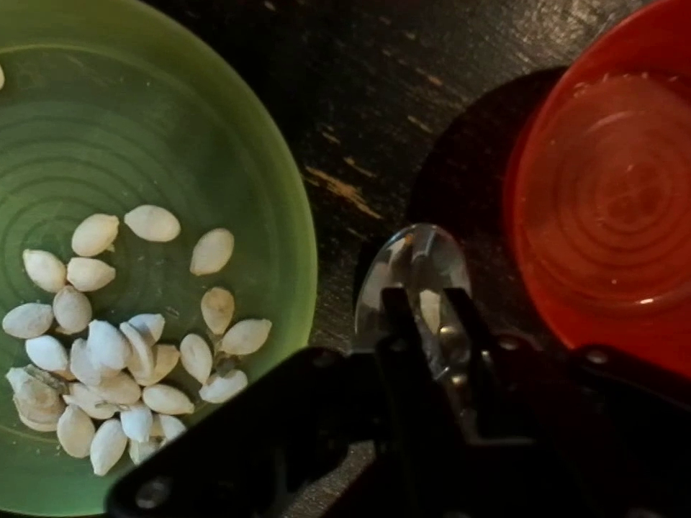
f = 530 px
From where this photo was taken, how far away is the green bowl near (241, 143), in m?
0.189 m.
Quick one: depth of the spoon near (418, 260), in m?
0.177 m.
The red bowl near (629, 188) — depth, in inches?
7.8 in.
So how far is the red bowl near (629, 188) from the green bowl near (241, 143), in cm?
14.3 cm.
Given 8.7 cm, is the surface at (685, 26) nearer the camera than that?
No.
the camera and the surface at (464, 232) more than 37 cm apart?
No.
